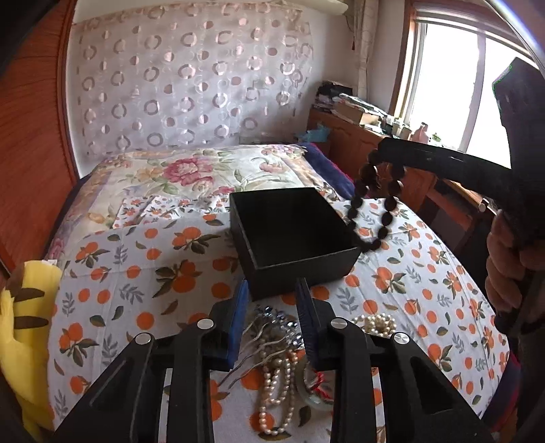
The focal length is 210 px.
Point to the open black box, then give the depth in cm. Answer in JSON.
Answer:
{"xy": [300, 262], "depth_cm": 19.4}

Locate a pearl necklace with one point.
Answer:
(276, 385)

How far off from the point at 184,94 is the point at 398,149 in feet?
6.46

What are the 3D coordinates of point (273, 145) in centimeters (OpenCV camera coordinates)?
(0.7, -59.3, 135.3)

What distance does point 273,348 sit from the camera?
179 millimetres

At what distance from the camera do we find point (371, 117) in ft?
4.76

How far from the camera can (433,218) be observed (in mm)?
1337

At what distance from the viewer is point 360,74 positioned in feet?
4.92

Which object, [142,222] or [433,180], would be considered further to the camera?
[433,180]

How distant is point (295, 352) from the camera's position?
17.7cm

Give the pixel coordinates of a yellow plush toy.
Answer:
(20, 324)

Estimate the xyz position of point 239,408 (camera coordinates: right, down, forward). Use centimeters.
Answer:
(-2.8, 15.1, 13.1)

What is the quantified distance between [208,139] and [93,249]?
1.89 m

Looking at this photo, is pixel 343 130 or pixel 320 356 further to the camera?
pixel 343 130

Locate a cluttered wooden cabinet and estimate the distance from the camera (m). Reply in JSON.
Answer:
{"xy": [358, 147], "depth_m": 1.543}

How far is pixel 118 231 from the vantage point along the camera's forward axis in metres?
0.26

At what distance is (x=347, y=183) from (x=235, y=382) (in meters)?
1.10

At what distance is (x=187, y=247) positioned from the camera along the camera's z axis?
0.26 metres

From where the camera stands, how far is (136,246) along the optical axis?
0.25 m

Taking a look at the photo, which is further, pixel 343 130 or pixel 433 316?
pixel 343 130

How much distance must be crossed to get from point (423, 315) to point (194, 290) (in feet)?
0.98

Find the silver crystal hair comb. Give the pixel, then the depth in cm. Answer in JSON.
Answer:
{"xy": [276, 320], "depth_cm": 20.3}
